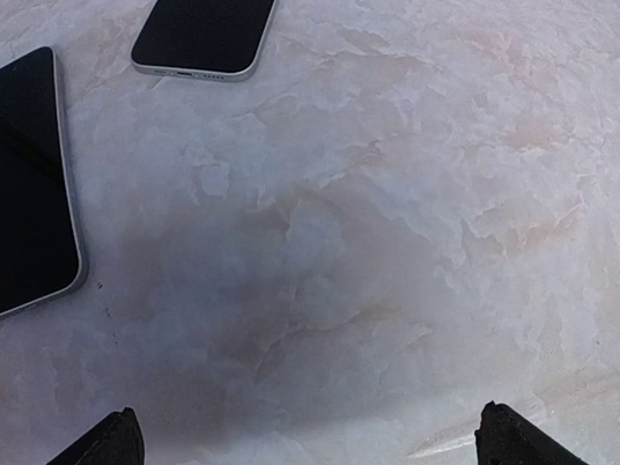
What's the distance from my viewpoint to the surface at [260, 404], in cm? Estimated at 15.5 centimeters.
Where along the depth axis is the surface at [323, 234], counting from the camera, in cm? The depth is 17.6 centimeters.
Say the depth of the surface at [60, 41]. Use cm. Depth: 20.0 centimeters.
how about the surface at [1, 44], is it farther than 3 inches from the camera Yes
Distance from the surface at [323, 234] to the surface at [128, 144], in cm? About 10.4 centimeters.
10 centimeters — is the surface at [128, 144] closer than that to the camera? No
